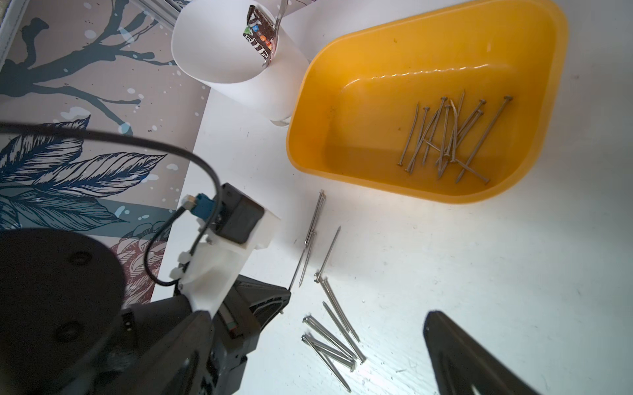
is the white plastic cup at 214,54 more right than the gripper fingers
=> No.
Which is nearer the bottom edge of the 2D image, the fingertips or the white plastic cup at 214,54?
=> The fingertips.
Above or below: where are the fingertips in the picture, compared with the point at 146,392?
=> Above.
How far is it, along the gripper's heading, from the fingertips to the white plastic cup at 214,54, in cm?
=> 30.8 cm.
